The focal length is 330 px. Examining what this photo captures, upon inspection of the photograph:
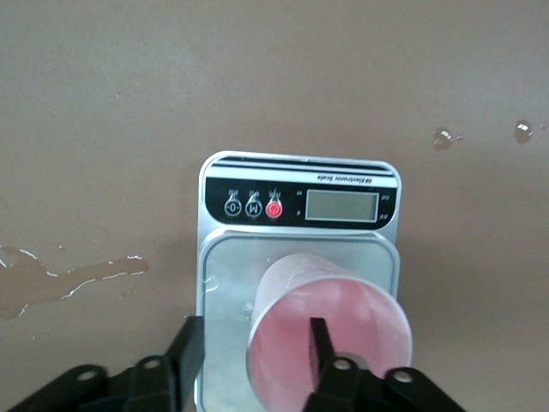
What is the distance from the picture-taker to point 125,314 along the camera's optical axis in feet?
0.845

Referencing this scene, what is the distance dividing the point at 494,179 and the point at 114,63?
31.3 cm

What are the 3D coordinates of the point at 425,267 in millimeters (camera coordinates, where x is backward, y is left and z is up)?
(-283, -127, -49)

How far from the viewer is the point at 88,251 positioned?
0.248m

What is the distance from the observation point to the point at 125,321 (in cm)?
25.8

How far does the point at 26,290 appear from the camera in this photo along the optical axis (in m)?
0.246

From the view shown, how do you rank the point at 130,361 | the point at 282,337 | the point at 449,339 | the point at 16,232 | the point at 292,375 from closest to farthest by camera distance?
the point at 292,375
the point at 282,337
the point at 16,232
the point at 130,361
the point at 449,339

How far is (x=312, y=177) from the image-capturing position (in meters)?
0.240

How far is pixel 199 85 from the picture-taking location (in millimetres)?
241

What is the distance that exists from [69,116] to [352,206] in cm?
21.4

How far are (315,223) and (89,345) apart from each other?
20.0 cm

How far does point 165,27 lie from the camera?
233 millimetres

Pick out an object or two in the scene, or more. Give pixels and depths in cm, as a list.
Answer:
- pink cup (364, 322): 20.1 cm
- scale (219, 284): 22.9 cm

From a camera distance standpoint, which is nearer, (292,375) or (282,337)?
(292,375)

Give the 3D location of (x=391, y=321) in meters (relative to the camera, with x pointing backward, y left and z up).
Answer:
(-0.177, -0.061, -0.060)

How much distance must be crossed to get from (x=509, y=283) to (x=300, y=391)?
230 mm

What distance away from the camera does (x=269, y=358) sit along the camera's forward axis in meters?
0.194

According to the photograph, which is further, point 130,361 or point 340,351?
point 130,361
